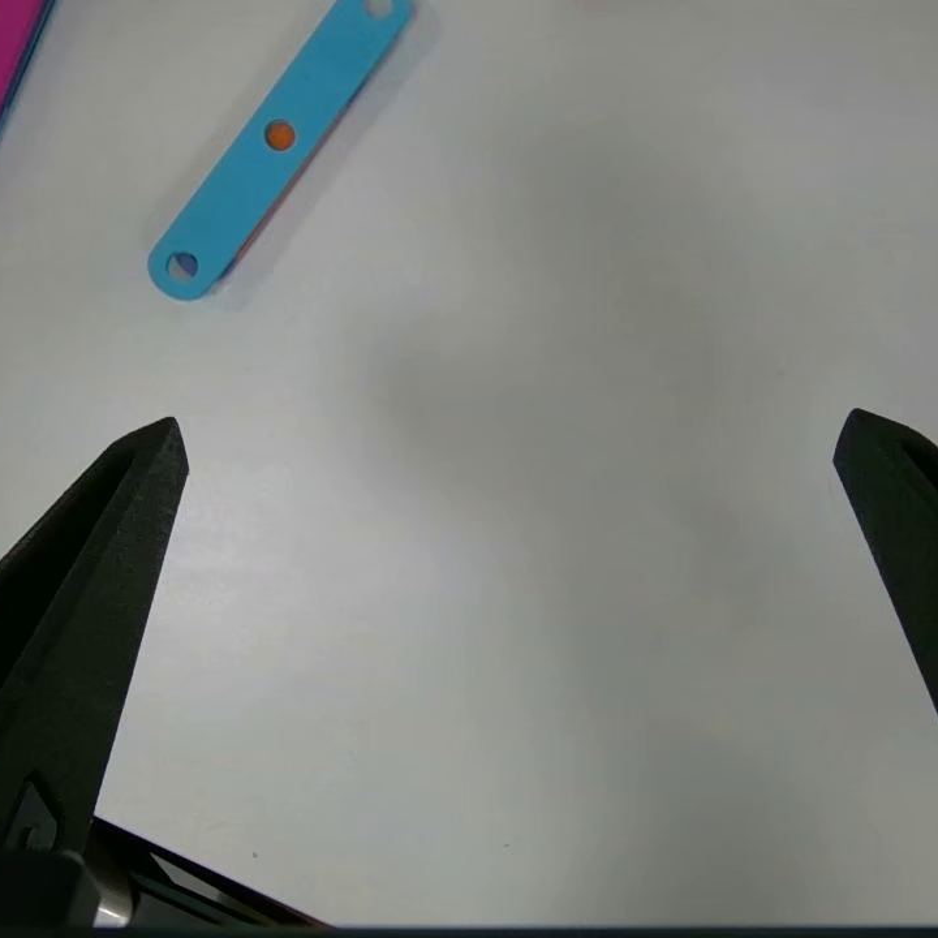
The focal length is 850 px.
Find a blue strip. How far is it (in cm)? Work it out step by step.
Position in the image: (246, 184)
Opposite edges: (251, 120), (306, 160)
Apparent size = √((306 − 251)² + (160 − 120)²) = 68 px
Physical size ≈ 2.0 cm
Depth = focal length × physical size / apparent size = 850 × 2.0 / 68 = 25.0 cm
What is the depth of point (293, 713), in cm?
28.7
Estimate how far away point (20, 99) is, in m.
0.262
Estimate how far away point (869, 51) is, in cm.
28.6
